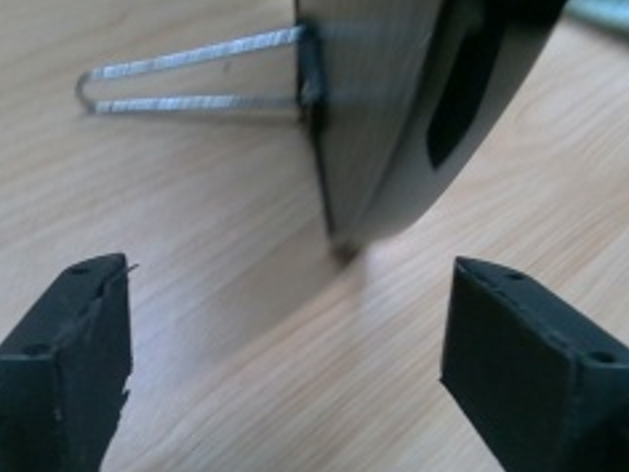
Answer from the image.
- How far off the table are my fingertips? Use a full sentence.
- The fingertips are 2.8 cm off the table.
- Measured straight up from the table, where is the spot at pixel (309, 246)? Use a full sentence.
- Measured up from the table, the spot at pixel (309, 246) is at 0.0 cm.
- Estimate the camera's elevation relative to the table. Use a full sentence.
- The lens's height over the table is 12.2 cm.
